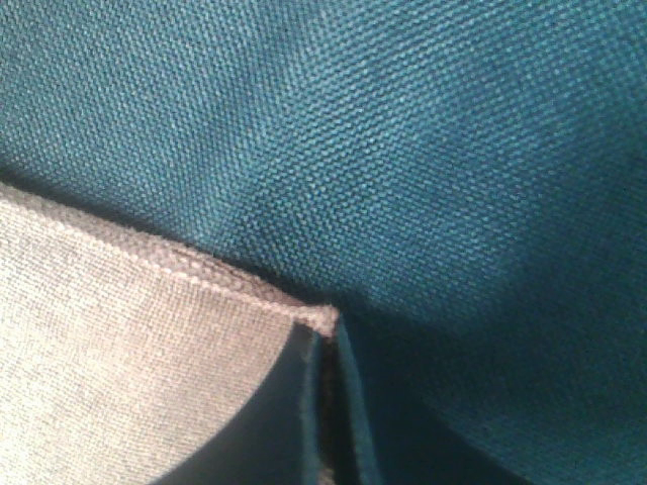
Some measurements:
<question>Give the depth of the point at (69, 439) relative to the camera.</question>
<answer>approximately 123 mm</answer>
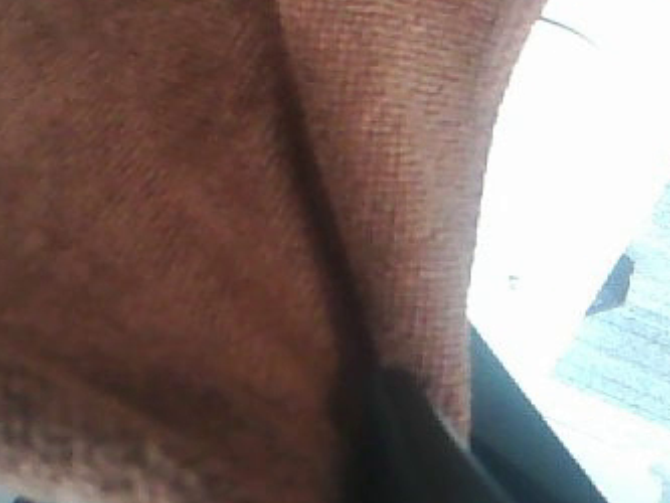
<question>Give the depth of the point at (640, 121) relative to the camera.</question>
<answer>approximately 368 mm</answer>
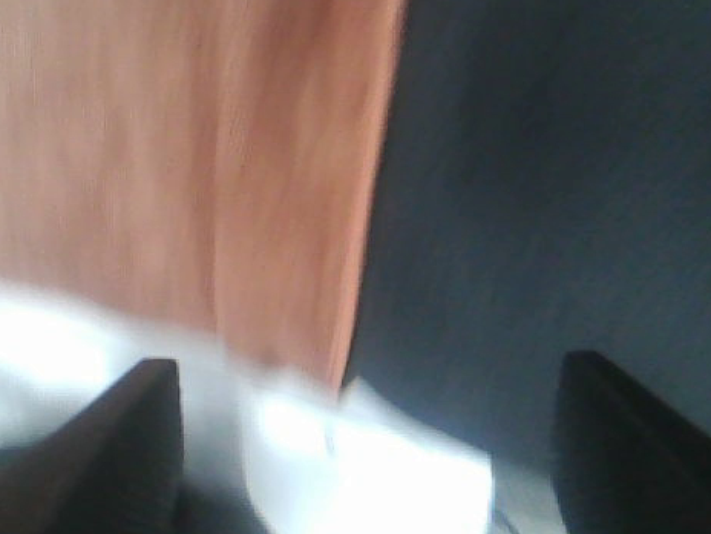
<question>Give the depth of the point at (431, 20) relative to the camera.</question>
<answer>approximately 196 mm</answer>
